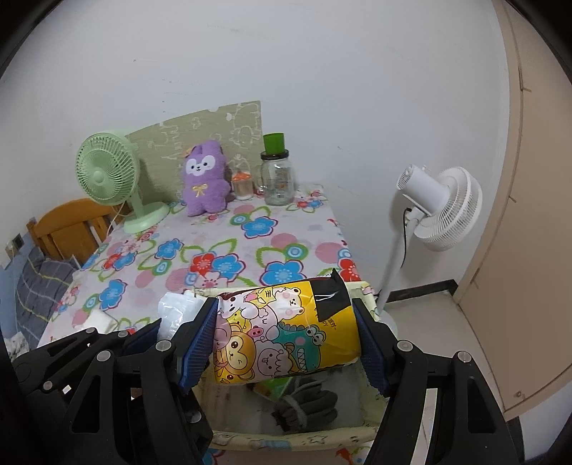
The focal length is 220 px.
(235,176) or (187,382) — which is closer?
(187,382)

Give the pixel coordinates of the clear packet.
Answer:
[175,314]

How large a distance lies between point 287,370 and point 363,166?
69.7 cm

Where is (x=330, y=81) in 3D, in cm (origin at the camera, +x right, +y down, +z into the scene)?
(13.4, -46.9, 49.4)

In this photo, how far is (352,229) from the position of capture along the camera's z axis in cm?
79.5

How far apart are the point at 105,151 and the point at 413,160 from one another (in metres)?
0.928

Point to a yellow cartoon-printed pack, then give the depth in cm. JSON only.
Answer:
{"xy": [286, 334], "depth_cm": 9.6}

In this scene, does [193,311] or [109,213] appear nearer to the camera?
[193,311]

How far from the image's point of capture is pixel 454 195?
0.480 meters

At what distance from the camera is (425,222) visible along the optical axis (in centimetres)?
58.2

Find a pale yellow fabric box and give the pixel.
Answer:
(296, 438)

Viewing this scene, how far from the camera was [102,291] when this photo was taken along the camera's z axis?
0.360m

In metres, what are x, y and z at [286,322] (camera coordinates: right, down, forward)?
(0.001, 0.036, 0.100)

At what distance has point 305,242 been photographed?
438 mm

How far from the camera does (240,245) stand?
17.77 inches

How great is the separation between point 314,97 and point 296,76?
83 millimetres

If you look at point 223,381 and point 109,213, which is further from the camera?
point 109,213

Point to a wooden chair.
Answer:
(68, 229)

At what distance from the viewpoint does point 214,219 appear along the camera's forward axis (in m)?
0.552

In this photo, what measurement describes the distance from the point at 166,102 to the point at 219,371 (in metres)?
0.725

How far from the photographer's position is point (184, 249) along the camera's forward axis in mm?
457

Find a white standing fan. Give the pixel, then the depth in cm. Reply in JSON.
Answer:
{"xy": [439, 214], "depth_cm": 52.2}
